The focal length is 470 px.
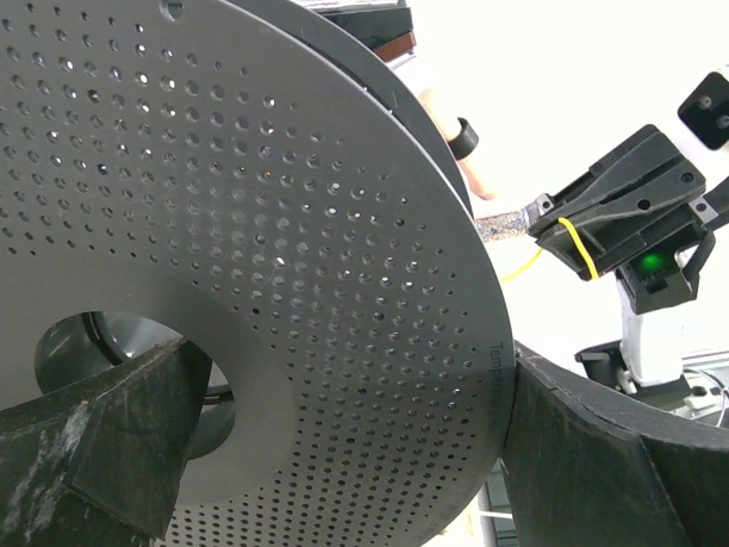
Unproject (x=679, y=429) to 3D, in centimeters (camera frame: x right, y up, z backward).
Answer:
(4.9, -2.4, -7.1)

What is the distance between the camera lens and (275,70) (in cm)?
8.4

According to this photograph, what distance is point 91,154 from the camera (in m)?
0.094

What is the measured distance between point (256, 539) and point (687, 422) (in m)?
0.127

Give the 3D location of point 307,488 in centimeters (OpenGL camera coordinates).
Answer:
(-1.7, -6.3, -13.4)

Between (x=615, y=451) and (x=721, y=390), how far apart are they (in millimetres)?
870

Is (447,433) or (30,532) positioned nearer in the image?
(30,532)

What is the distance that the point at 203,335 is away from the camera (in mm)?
112

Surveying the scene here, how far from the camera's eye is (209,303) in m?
0.108

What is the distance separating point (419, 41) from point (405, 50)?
16.9 cm

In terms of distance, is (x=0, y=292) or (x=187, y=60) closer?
(x=187, y=60)

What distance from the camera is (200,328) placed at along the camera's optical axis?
111 mm

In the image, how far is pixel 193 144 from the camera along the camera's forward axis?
3.61 inches

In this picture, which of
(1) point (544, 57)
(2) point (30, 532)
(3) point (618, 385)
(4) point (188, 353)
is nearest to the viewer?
(2) point (30, 532)

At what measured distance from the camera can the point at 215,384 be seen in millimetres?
140

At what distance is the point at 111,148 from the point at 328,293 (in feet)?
0.175

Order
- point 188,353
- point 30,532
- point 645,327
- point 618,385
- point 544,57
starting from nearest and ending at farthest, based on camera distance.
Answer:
point 30,532, point 188,353, point 645,327, point 618,385, point 544,57

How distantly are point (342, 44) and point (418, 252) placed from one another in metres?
0.045

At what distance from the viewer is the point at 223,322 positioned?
4.32 inches

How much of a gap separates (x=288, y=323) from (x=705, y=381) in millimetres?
875

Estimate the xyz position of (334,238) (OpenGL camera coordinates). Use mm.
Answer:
(-6, 7, -98)

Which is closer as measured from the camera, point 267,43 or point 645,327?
point 267,43

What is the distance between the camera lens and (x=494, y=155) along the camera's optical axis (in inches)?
31.75
